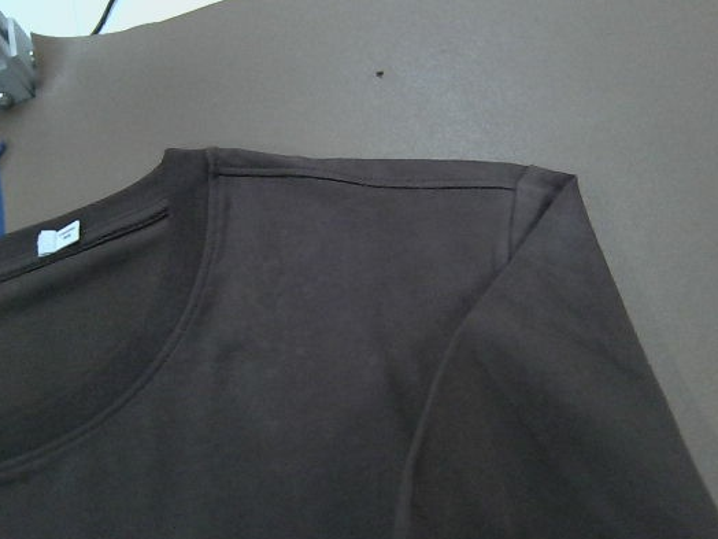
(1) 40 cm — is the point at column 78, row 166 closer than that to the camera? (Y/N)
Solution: Y.
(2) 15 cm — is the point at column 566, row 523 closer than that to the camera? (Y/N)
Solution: N.
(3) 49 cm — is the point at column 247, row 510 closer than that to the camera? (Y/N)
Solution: Y.
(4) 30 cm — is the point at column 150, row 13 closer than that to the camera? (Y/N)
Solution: N.
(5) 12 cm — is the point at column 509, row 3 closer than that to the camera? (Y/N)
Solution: N.
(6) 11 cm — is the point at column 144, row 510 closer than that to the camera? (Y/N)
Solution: N.
